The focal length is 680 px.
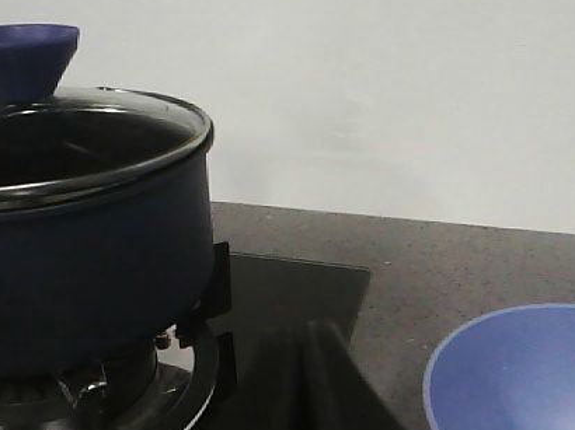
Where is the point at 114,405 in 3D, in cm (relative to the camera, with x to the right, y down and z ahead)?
(-8.6, 9.5, 35.1)

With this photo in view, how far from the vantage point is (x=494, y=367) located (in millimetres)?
325

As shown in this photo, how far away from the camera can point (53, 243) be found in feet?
0.917

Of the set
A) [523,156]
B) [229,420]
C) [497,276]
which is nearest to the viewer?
[229,420]

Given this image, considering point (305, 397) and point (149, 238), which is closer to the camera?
point (305, 397)

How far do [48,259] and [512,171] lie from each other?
0.415 m

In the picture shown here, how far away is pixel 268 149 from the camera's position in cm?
61.0

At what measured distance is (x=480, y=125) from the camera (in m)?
0.565

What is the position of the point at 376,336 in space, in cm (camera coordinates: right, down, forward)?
(5.7, 7.8, 44.0)

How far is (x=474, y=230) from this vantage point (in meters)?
0.567

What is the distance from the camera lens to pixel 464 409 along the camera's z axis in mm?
306

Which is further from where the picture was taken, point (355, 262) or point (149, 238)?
point (355, 262)

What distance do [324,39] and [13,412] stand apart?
0.365 meters

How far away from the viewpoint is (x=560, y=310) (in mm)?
328

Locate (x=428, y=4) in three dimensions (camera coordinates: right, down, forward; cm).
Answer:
(11.1, -16.6, 53.3)

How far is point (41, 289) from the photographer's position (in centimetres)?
28.6

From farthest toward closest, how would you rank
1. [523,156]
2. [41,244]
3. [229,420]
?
1. [523,156]
2. [41,244]
3. [229,420]

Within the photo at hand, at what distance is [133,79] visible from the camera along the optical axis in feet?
1.986

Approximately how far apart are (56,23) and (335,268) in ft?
1.069

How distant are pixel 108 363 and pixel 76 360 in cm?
3.6

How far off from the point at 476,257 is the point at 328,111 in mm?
173

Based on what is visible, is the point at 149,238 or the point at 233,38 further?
the point at 233,38

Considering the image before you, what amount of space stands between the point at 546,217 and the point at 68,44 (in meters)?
0.431
